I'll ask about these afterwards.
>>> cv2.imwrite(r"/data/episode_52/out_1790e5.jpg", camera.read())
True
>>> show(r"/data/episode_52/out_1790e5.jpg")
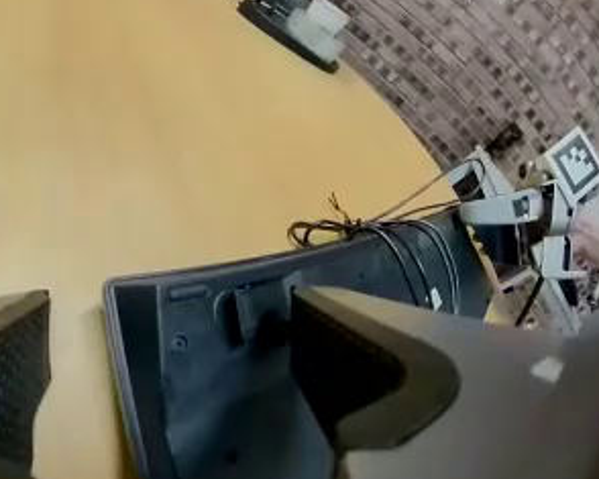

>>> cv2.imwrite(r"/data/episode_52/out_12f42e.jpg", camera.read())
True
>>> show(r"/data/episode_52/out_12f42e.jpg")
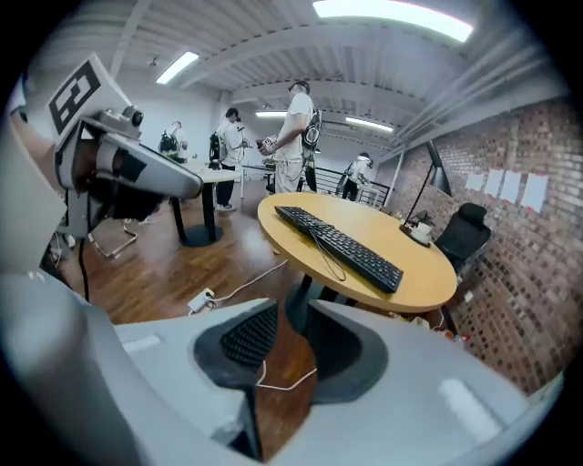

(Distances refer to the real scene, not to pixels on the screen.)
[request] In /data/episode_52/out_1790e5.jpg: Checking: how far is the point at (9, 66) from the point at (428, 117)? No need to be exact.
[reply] About 1.7 meters, straight-line.
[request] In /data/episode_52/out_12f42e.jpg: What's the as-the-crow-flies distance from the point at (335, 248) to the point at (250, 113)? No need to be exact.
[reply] Best guess: 5.7 meters.
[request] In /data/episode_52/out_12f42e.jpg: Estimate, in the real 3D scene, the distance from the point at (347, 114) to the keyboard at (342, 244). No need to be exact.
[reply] roughly 5.2 meters
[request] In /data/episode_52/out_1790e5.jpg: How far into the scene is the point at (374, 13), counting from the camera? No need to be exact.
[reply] Its depth is about 1.3 meters.
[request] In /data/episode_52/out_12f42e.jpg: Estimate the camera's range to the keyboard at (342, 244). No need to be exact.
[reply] The keyboard at (342, 244) sits about 0.3 meters away.
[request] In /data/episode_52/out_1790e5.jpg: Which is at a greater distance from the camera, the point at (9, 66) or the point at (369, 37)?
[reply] Farther: the point at (369, 37)
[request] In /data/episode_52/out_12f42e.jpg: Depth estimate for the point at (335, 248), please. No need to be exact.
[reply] About 0.3 meters from the camera.
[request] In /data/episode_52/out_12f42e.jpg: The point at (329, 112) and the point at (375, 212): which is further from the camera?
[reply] The point at (329, 112) sits farther back.
